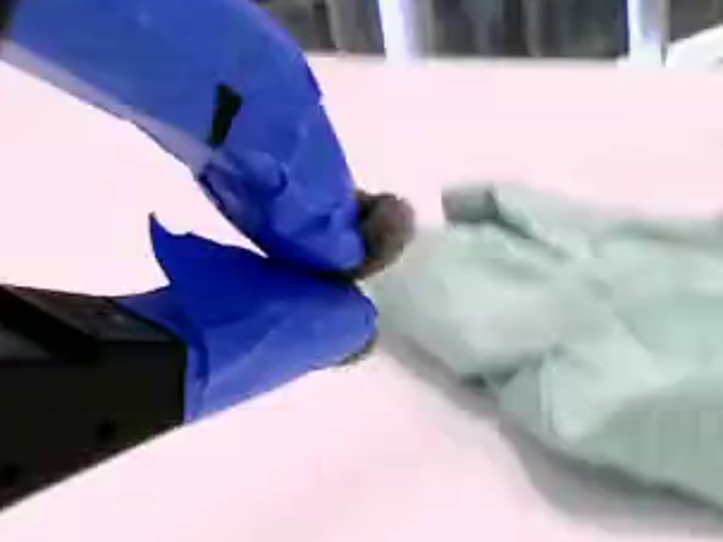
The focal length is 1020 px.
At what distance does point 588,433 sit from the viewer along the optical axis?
0.662 feet

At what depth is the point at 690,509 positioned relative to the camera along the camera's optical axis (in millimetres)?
188

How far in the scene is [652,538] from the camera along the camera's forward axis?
18.2 centimetres

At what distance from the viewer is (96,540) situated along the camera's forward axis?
0.218 meters

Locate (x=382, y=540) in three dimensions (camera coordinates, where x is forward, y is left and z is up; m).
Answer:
(0.198, -0.004, -0.058)

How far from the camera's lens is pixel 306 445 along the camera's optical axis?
9.38 inches

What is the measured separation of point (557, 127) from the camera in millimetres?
491

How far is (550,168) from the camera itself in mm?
426

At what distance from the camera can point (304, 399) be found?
0.260m

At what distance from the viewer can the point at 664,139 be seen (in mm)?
439

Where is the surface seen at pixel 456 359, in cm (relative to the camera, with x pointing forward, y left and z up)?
(25.2, -2.4, -2.4)
